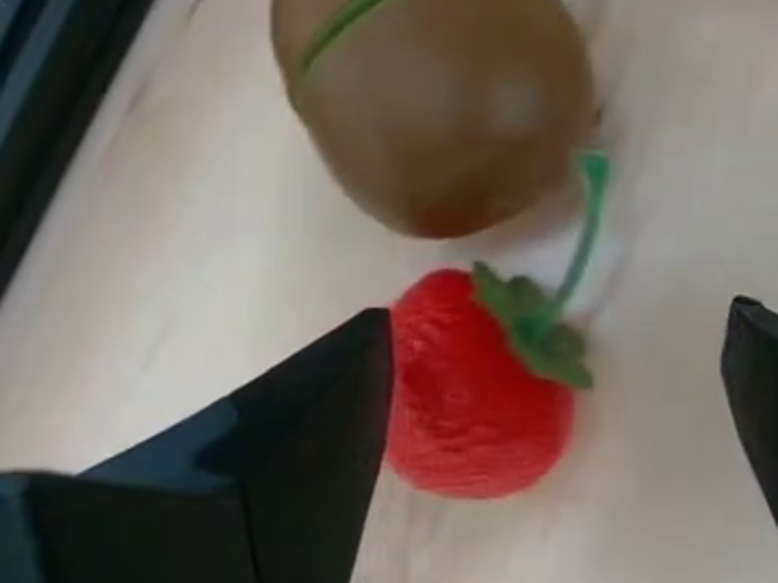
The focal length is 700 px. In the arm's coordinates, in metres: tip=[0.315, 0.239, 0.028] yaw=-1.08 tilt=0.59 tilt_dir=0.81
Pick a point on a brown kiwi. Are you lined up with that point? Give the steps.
Brown kiwi: at (430, 53)
Where the gripper would land: (564, 338)
Error right in the image ≈ -0.015 m
Error up in the image ≈ 0.042 m
Image right, in the arm's axes = (cos(yaw), sin(yaw)) = (cos(-1.08), sin(-1.08)) = (0.471, -0.882)
Image up, in the arm's axes = (-sin(yaw), cos(yaw)) = (0.882, 0.471)
Move = error right × image right + error up × image up = -0.015 × (0.471, -0.882) + 0.042 × (0.882, 0.471) = (0.030, 0.033) m
Target = tip + move = (0.315, 0.239) + (0.030, 0.033) = (0.345, 0.272) m
Length of the move = √(0.030² + 0.033²) = 0.045 m
Lined up (within 0.02 m)? 0.045 ≥ 0.02, so no
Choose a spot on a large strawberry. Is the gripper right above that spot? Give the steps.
Large strawberry: at (493, 371)
Where the gripper would land: (564, 338)
Error right in the image ≈ -0.010 m
Error up in the image ≈ -0.005 m
Image right, in the arm's axes = (cos(yaw), sin(yaw)) = (cos(-1.08), sin(-1.08)) = (0.471, -0.882)
Image up, in the arm's axes = (-sin(yaw), cos(yaw)) = (0.882, 0.471)
Move = error right × image right + error up × image up = -0.010 × (0.471, -0.882) + (-0.005) × (0.882, 0.471) = (-0.009, 0.006) m
Target = tip + move = (0.315, 0.239) + (-0.009, 0.006) = (0.306, 0.245) m
Length of the move = √((-0.009)² + 0.006²) = 0.011 m
Lined up (within 0.02 m)? 0.011 < 0.02, so yes
